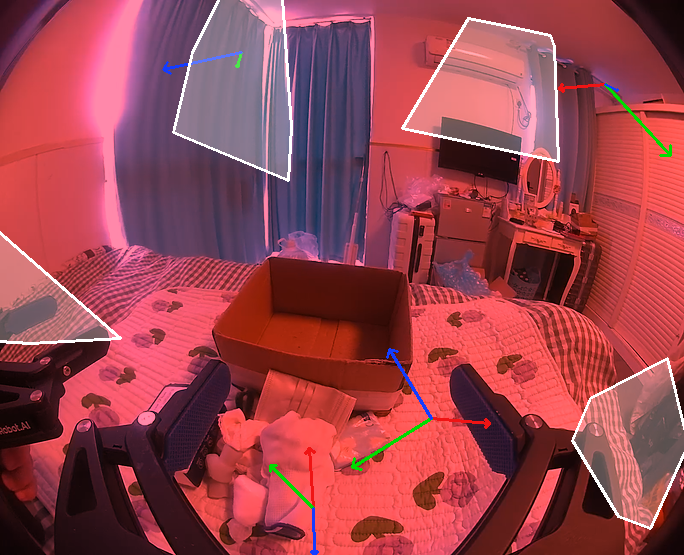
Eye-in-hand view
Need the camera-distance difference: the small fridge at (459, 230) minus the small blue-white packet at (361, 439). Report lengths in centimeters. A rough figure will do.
Depth-wise, the small fridge at (459, 230) exceeds the small blue-white packet at (361, 439) by 145 cm.
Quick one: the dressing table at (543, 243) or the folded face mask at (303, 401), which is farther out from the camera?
Of the pair the folded face mask at (303, 401) and the dressing table at (543, 243), the one farther out is the dressing table.
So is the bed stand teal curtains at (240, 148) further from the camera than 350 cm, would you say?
no
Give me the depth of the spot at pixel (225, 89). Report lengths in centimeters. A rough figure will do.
The spot at pixel (225, 89) has a depth from the camera of 131 cm.
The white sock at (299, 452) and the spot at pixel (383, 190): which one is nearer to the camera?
Weighing the white sock at (299, 452) against the spot at pixel (383, 190) for camera distance, the nearer is the white sock at (299, 452).
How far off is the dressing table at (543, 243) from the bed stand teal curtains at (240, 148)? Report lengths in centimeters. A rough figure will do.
The vector from the bed stand teal curtains at (240, 148) to the dressing table at (543, 243) has a length of 240 cm.
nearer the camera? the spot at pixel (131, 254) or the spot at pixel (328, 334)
Comparing the spot at pixel (131, 254) and the spot at pixel (328, 334), the smaller distance from the camera belongs to the spot at pixel (328, 334).
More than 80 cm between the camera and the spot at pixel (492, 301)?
no
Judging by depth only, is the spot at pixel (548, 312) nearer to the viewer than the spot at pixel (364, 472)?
no
